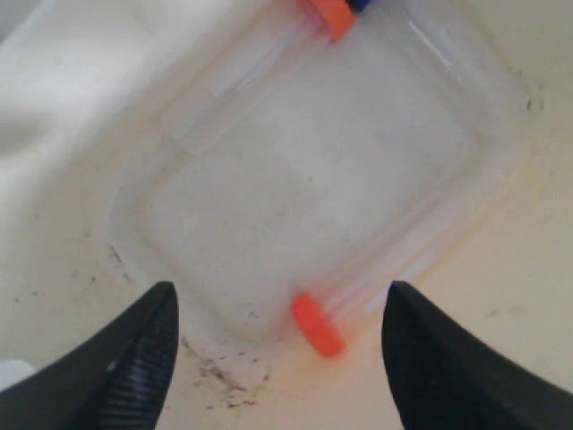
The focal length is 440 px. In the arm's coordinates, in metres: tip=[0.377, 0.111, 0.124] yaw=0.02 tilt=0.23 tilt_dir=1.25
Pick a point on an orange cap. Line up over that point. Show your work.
Orange cap: at (317, 327)
Where the gripper would land: (262, 222)
Error right in the image ≈ 0.031 m
Error up in the image ≈ -0.059 m
Image right, in the arm's axes = (cos(yaw), sin(yaw)) = (cos(0.02), sin(0.02)) = (1.000, 0.020)
Image up, in the arm's axes = (-sin(yaw), cos(yaw)) = (-0.020, 1.000)
Move = error right × image right + error up × image up = 0.031 × (1.000, 0.020) + (-0.059) × (-0.020, 1.000) = (0.032, -0.058) m
Target = tip + move = (0.377, 0.111) + (0.032, -0.058) = (0.409, 0.053) m
Distance to move = √(0.032² + (-0.058)²) = 0.066 m
Lined up before moving (within 0.02 m)? 0.066 ≥ 0.02, so no
